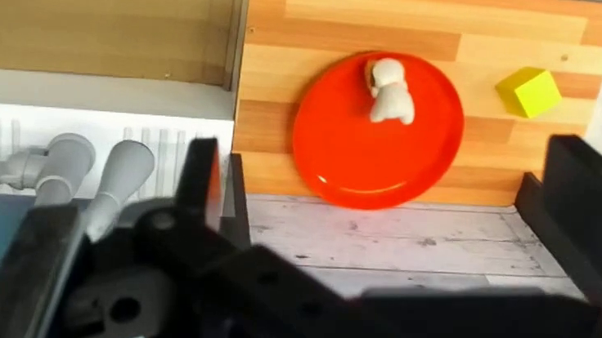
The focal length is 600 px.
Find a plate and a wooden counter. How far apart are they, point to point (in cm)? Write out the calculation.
Plate: pixel (370, 160), depth: about 65.5 cm
Wooden counter: pixel (496, 31), depth: about 65.0 cm
Gap in the image plane: about 19.6 cm
Depth gap = 65.5 - 65.0 = 0.5 cm
Distance = sqrt(gap in the image plane^2 + depth gap^2) = sqrt(19.6^2 + 0.5^2) = 19.6 cm
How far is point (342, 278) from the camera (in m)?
0.568
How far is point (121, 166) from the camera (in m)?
0.605
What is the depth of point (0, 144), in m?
0.627
